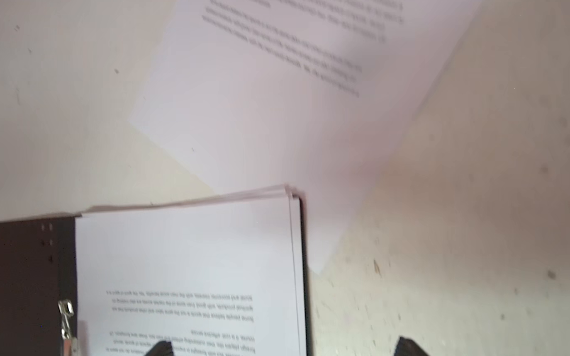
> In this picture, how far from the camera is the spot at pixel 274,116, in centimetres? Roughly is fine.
About 20 cm.
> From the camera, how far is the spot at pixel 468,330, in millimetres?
Somewhere near 141 mm.
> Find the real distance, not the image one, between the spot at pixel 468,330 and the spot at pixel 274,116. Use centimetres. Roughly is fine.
It comes to 16 cm.
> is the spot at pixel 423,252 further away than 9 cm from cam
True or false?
True.
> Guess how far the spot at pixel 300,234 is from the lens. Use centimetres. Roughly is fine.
About 18 cm.
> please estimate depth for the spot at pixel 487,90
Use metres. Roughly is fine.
The spot at pixel 487,90 sits about 0.15 m away.
